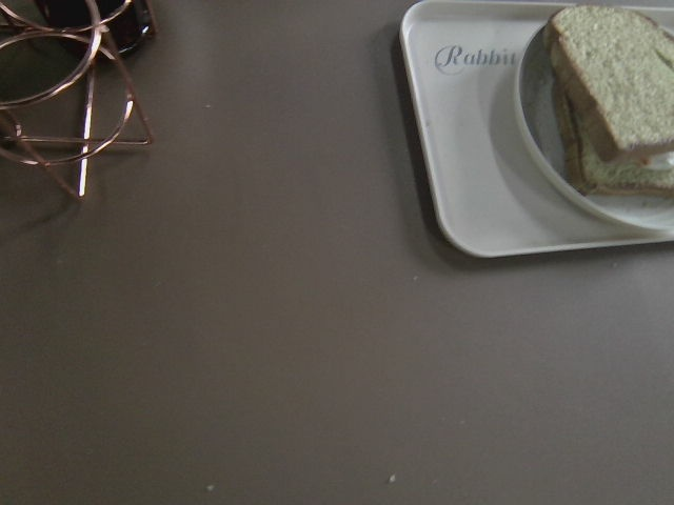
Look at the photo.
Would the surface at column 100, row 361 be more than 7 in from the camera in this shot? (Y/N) Y
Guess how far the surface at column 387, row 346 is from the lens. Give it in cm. I'd say 33.1 cm.
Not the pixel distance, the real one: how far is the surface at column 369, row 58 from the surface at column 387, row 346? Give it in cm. Approximately 22.6 cm.
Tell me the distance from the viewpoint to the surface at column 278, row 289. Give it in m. About 0.328 m.
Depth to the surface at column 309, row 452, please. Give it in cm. Roughly 30.6 cm.
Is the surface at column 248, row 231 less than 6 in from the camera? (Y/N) N
